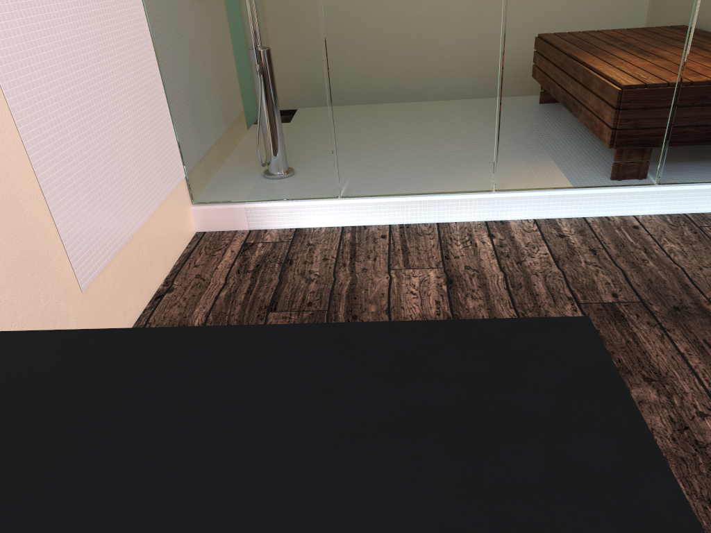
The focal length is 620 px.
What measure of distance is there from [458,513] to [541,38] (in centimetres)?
234

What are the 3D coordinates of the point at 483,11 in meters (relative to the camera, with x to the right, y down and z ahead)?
(0.48, -1.05, 2.32)

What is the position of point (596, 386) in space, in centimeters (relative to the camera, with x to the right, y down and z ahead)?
(19, 8, 49)

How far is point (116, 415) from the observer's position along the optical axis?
498 millimetres

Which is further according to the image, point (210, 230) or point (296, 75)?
point (210, 230)

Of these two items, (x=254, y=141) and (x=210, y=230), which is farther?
(x=210, y=230)

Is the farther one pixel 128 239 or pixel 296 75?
pixel 296 75

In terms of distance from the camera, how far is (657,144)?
254cm

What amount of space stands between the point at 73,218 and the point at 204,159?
3.22 ft

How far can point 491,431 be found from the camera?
1.49 ft

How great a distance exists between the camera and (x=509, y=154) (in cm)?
260

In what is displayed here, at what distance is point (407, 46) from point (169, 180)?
3.60 ft

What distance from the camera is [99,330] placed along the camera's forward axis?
24.2 inches

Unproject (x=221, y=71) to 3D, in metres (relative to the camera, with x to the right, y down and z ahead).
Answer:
(-0.54, -0.88, 2.47)

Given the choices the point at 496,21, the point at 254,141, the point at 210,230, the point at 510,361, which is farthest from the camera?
the point at 210,230

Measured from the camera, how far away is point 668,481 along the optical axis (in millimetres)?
404

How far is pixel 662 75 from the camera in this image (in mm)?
2399

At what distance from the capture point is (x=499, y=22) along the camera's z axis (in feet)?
7.66

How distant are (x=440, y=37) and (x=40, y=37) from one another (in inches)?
55.4

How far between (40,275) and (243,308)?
28.9 inches

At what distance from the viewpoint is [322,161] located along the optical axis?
2.65 m

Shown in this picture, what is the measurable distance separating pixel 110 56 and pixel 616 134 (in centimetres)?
196

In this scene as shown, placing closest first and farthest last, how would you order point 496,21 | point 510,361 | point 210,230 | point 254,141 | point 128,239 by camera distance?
point 510,361 → point 128,239 → point 496,21 → point 254,141 → point 210,230
